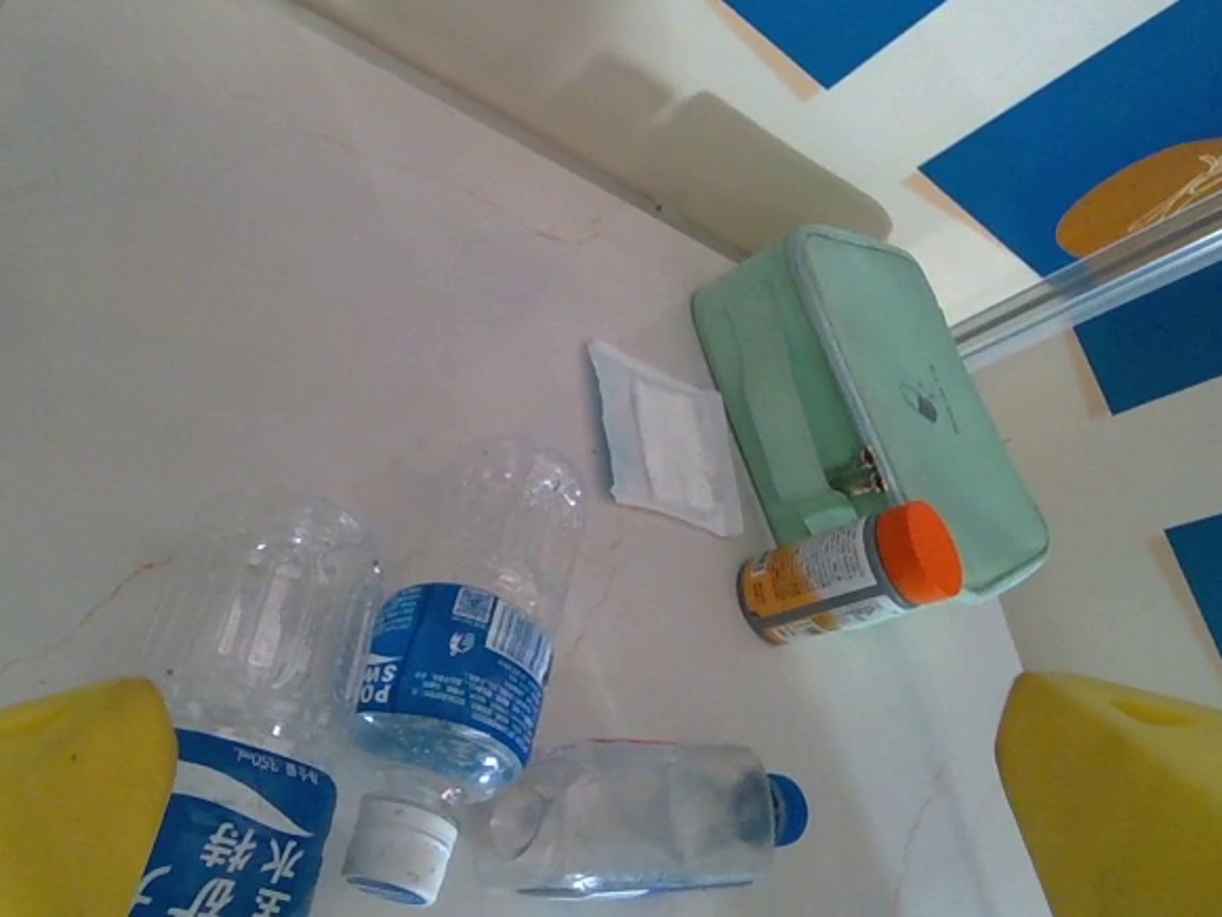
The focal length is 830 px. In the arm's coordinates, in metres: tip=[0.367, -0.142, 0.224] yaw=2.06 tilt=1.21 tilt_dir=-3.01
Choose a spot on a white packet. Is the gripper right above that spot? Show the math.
White packet: pixel (674, 465)
Going straight down, the gripper lands at: (62, 879)
Offset right in the picture ≈ 0.247 m
Offset up in the picture ≈ 0.222 m
Picture right, in the arm's axes = (cos(yaw), sin(yaw)) = (cos(2.06), sin(2.06)) = (-0.470, 0.883)
Picture up, in the arm's axes = (-sin(yaw), cos(yaw)) = (-0.883, -0.470)
Move = offset right × picture right + offset up × picture up = 0.247 × (-0.470, 0.883) + 0.222 × (-0.883, -0.470) = (-0.312, 0.114) m
New position = tip + move = (0.367, -0.142) + (-0.312, 0.114) = (0.055, -0.028) m
Distance to move = √((-0.312)² + 0.114²) = 0.332 m
Lined up (within 0.02 m)? 0.332 ≥ 0.02, so no
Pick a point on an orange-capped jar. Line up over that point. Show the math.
Orange-capped jar: pixel (854, 575)
Going straight down, the gripper lands at: (62, 879)
Offset right in the picture ≈ 0.305 m
Offset up in the picture ≈ 0.149 m
Picture right, in the arm's axes = (cos(yaw), sin(yaw)) = (cos(2.06), sin(2.06)) = (-0.470, 0.883)
Picture up, in the arm's axes = (-sin(yaw), cos(yaw)) = (-0.883, -0.470)
Move = offset right × picture right + offset up × picture up = 0.305 × (-0.470, 0.883) + 0.149 × (-0.883, -0.470) = (-0.275, 0.199) m
New position = tip + move = (0.367, -0.142) + (-0.275, 0.199) = (0.092, 0.057) m
Distance to move = √((-0.275)² + 0.199²) = 0.339 m
Lined up before moving (within 0.02 m)? 0.339 ≥ 0.02, so no
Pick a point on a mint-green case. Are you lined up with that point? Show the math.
Mint-green case: pixel (836, 364)
Going straight down, the gripper lands at: (62, 879)
Offset right in the picture ≈ 0.304 m
Offset up in the picture ≈ 0.275 m
Picture right, in the arm's axes = (cos(yaw), sin(yaw)) = (cos(2.06), sin(2.06)) = (-0.470, 0.883)
Picture up, in the arm's axes = (-sin(yaw), cos(yaw)) = (-0.883, -0.470)
Move = offset right × picture right + offset up × picture up = 0.304 × (-0.470, 0.883) + 0.275 × (-0.883, -0.470) = (-0.386, 0.139) m
New position = tip + move = (0.367, -0.142) + (-0.386, 0.139) = (-0.019, -0.003) m
Distance to move = √((-0.386)² + 0.139²) = 0.410 m
Lined up (within 0.02 m)? 0.410 ≥ 0.02, so no
